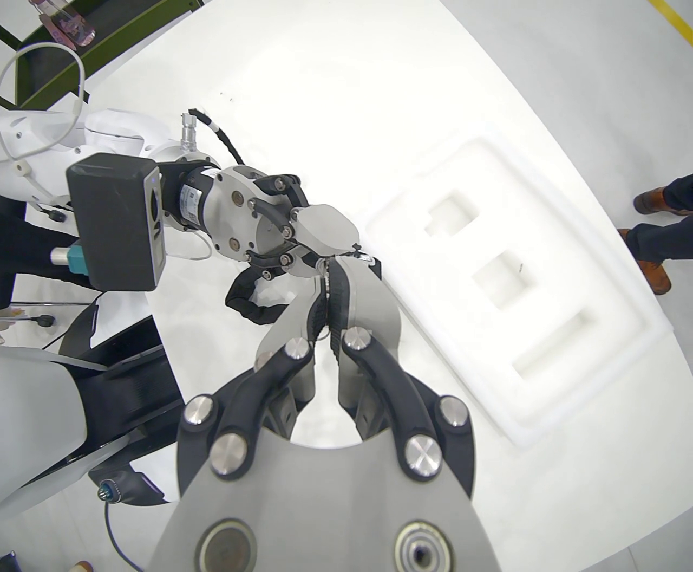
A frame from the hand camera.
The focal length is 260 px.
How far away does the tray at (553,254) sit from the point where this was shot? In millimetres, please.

257 millimetres

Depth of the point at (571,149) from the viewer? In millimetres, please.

854 millimetres

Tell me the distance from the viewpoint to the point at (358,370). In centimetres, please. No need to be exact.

8 centimetres

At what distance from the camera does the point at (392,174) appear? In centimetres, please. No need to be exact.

33 centimetres

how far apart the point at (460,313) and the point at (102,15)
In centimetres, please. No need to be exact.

132 centimetres

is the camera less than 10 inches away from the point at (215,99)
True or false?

False

